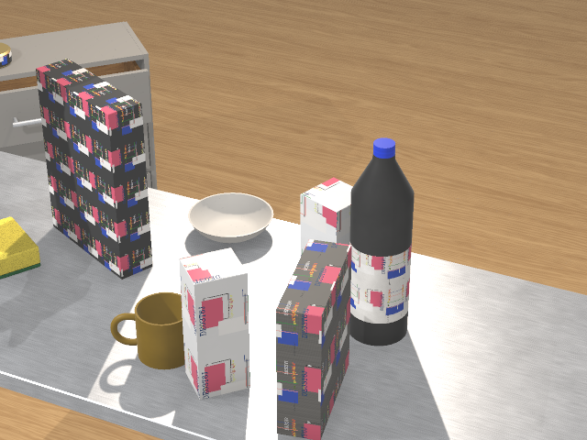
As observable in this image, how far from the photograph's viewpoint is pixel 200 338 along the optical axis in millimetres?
1788

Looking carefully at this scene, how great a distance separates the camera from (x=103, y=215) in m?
2.067

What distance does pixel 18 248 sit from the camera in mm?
2102

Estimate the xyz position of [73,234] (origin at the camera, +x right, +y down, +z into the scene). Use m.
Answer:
(-0.357, 0.023, 2.175)

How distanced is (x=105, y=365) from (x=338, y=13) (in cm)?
357.8

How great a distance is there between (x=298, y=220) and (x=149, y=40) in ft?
4.664

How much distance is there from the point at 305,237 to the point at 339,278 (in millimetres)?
220

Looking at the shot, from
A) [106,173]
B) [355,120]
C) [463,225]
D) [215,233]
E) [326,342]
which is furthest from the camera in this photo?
[355,120]

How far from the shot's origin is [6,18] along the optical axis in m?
5.267

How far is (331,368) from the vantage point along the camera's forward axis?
1.777 m

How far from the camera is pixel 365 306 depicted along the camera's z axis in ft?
6.286

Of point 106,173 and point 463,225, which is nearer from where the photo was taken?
point 106,173

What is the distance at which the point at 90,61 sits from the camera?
3111mm

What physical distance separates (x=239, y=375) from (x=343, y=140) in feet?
8.549

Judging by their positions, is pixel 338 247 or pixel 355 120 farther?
pixel 355 120

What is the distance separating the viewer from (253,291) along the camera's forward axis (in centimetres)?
206.7

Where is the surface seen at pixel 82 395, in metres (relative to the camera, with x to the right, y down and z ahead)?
(-0.292, 0.243, 1.851)
